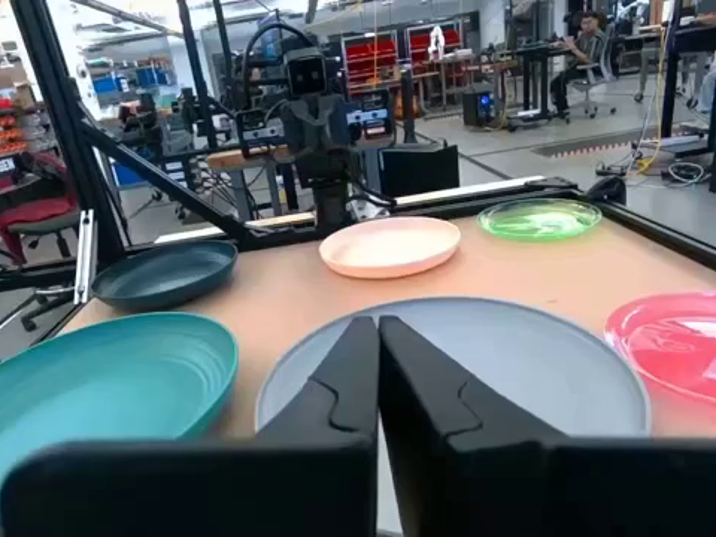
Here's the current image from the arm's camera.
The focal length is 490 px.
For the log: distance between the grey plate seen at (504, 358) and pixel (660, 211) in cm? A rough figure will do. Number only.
332

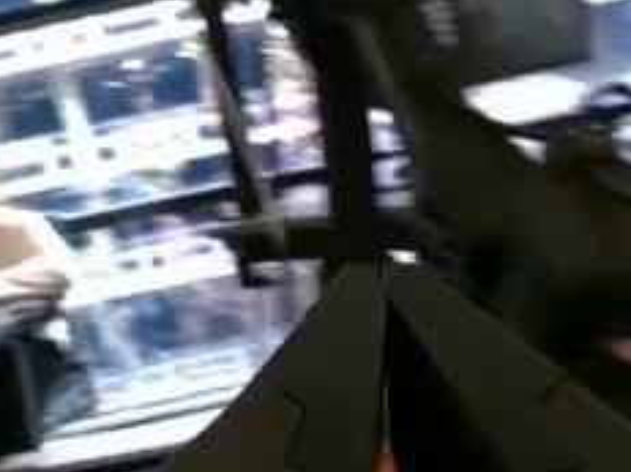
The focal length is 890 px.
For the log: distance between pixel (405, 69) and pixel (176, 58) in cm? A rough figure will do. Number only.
268

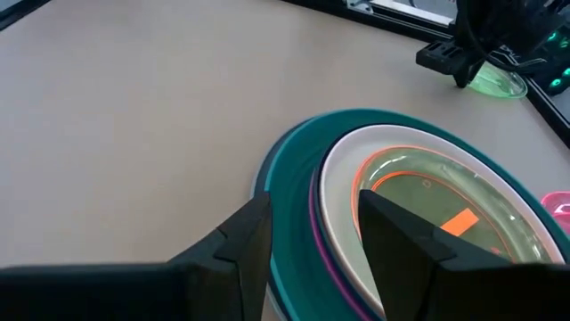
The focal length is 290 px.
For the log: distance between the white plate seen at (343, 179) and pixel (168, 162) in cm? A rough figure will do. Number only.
14

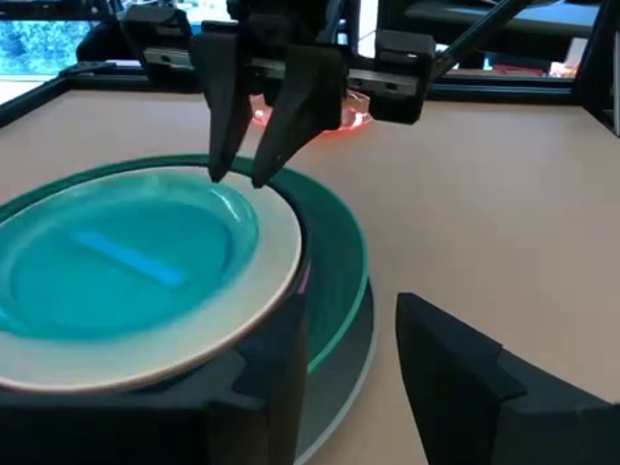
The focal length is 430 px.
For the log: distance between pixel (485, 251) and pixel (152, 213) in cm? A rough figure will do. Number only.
23

